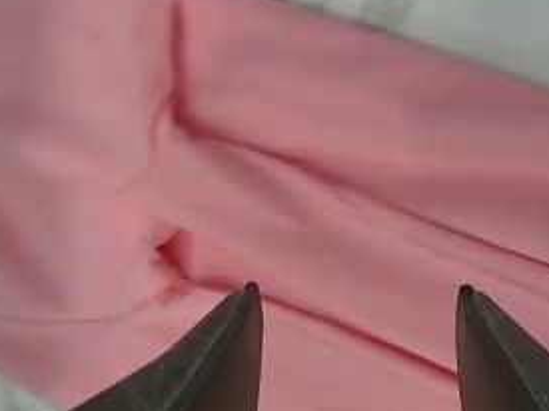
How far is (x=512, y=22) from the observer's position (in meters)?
0.210

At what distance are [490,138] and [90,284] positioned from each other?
0.665ft

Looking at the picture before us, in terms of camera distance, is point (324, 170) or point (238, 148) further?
point (238, 148)

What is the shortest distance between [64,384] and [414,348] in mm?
199

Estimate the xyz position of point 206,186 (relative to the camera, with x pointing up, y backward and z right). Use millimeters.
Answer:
(7, -295, -24)

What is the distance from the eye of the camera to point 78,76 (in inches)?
12.82

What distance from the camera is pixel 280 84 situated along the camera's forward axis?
0.266 m

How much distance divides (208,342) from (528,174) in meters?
0.128

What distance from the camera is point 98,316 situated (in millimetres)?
354

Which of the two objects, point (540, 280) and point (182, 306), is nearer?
point (540, 280)

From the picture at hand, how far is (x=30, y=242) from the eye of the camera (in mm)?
381

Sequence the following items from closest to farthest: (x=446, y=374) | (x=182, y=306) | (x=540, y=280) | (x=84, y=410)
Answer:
(x=84, y=410) < (x=540, y=280) < (x=446, y=374) < (x=182, y=306)

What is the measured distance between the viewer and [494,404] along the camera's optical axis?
0.105 metres

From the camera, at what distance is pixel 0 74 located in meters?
0.349

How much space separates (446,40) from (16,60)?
19.9 centimetres

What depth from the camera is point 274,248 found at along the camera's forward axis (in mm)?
281

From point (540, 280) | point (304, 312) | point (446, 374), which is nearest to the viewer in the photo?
point (540, 280)

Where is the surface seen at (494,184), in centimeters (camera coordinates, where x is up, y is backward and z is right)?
(0.6, -22.1, 6.4)

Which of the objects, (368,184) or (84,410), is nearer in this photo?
(84,410)

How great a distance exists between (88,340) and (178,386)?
275mm

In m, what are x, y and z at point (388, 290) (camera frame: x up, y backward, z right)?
(-0.028, -0.252, 0.037)

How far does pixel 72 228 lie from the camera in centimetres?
35.8

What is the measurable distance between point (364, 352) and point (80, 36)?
0.171 m
